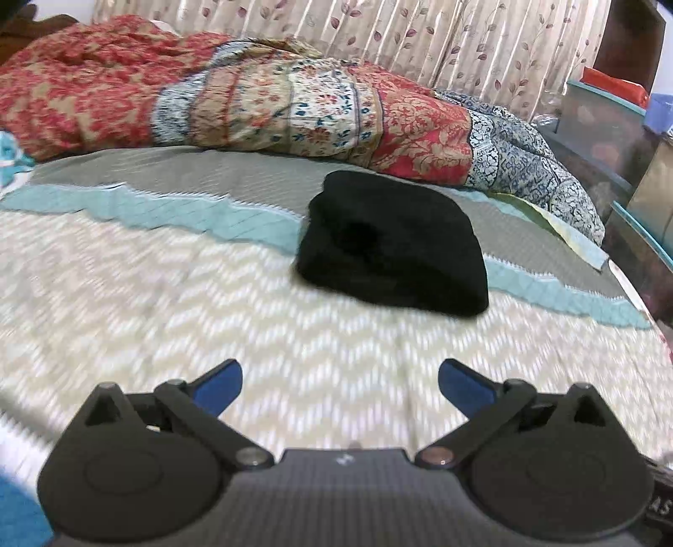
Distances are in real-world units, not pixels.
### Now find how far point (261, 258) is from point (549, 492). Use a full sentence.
distance from point (549, 492) to point (261, 258) is roughly 316 millimetres

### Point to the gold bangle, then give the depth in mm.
I'd need a view that shows the gold bangle, and this one doesn't.

